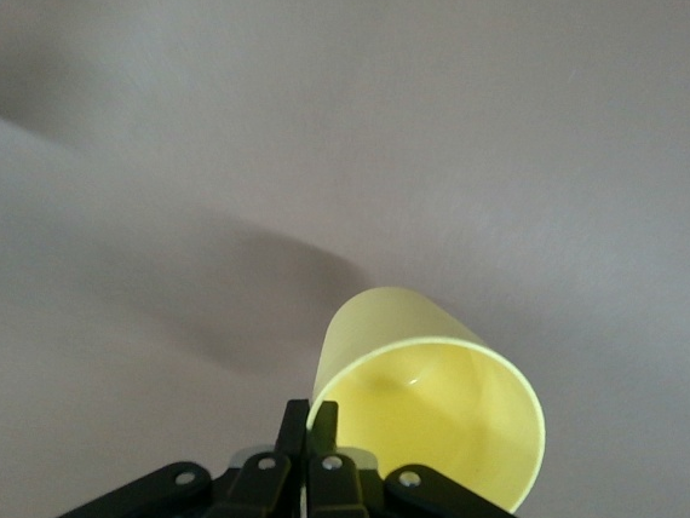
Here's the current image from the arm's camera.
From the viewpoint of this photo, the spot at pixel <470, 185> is 10 in away.
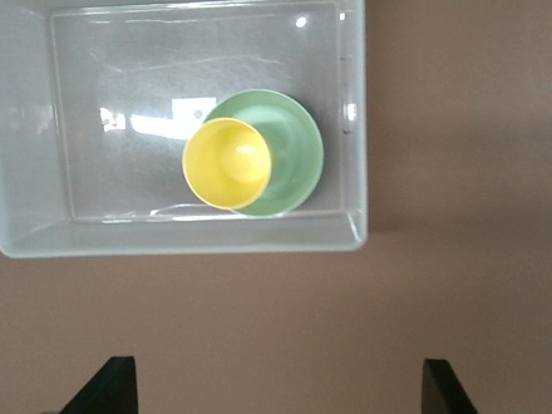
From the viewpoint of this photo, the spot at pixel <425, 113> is 19 in away.
